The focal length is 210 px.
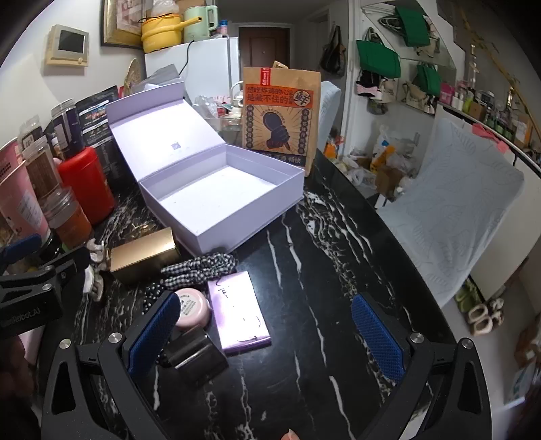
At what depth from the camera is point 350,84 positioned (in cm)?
146.4

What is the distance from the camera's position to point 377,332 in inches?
3.00

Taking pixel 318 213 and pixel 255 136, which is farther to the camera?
pixel 255 136

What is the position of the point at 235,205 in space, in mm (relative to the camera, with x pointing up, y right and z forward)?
(44, -54, 358)

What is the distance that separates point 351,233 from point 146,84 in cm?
75.9

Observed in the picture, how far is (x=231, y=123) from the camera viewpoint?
51.8 centimetres

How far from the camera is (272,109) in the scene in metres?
0.36

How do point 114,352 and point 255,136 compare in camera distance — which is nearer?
point 114,352

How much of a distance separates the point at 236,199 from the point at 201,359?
0.28 m

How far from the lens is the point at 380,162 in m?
1.76

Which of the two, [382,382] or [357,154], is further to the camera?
[357,154]

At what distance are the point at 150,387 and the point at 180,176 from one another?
37.8 cm

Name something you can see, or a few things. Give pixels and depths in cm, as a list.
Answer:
- gingham scrunchie (200, 267): 23.7 cm
- pink round case (191, 310): 19.7 cm
- open white gift box (223, 190): 39.7 cm
- purple card box (238, 315): 20.2 cm
- small dark clip (196, 355): 15.0 cm
- brown paper bag (279, 122): 37.6 cm

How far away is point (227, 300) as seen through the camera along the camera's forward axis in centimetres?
21.4

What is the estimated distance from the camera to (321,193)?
1.285 feet

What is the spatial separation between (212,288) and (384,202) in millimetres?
1511

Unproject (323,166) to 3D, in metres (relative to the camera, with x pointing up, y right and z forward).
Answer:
(0.160, 0.142, 0.485)

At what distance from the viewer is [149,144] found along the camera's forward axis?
1.209 ft
